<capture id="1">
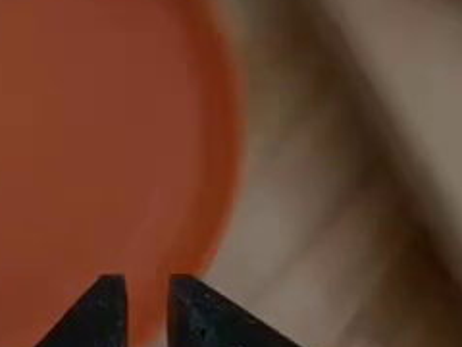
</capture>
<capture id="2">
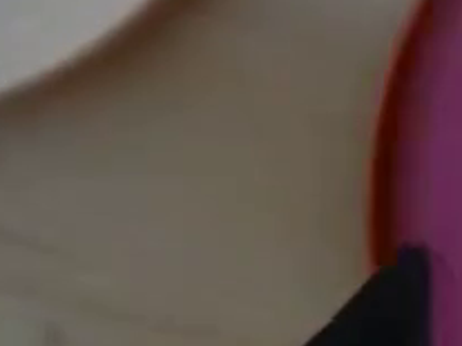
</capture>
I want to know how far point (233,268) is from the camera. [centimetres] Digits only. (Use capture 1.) 20.4
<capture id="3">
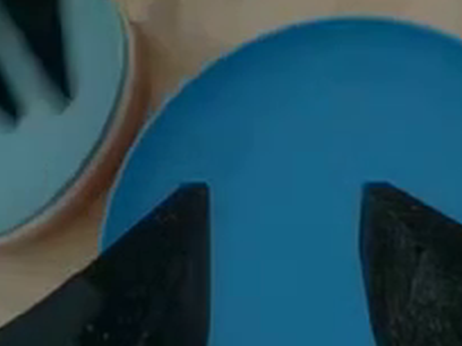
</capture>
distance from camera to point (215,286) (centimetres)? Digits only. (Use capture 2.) 19.3
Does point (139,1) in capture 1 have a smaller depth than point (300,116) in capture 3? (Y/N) Y
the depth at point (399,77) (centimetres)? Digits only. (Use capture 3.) 32.0
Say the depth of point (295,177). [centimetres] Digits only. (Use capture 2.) 19.1
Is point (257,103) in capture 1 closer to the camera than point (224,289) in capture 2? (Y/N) N
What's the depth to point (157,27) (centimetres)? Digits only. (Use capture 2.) 19.3
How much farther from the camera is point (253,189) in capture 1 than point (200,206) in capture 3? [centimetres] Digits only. 11.6
